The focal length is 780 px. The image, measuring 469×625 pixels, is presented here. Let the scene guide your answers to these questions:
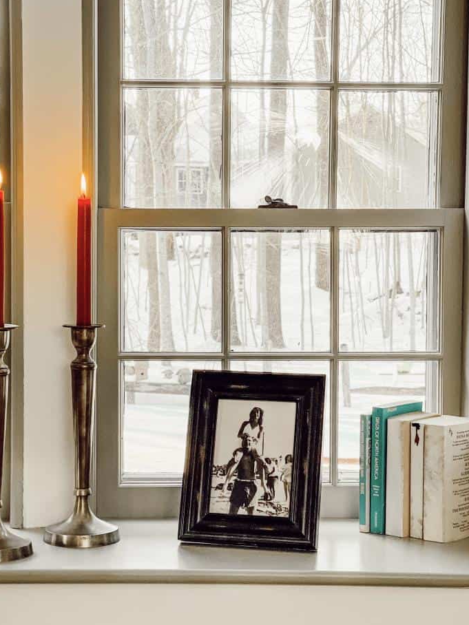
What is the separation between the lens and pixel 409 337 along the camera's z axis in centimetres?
184

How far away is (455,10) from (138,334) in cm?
104

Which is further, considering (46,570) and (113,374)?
(113,374)

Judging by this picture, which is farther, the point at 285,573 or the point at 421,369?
the point at 421,369

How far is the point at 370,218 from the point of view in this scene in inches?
71.2

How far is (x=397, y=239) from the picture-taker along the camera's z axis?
72.1 inches

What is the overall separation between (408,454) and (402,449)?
0.02 m

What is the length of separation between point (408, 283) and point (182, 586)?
0.86 meters

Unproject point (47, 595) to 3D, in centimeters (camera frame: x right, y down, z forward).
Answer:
(-35, 54, 147)

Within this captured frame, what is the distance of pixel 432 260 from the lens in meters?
1.84

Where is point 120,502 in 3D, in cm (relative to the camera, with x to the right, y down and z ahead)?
(-26, 44, 179)

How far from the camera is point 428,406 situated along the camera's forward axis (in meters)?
1.85

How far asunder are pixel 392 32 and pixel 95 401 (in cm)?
109

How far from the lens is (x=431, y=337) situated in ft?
6.03

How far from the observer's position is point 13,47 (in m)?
1.67

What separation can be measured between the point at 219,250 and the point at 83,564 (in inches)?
29.5

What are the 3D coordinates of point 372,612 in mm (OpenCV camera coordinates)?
(262, 569, 1477)

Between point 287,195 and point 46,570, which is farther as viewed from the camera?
point 287,195

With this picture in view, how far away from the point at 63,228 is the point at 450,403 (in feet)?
3.16

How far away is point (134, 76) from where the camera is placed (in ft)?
5.88

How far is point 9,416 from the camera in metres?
1.75
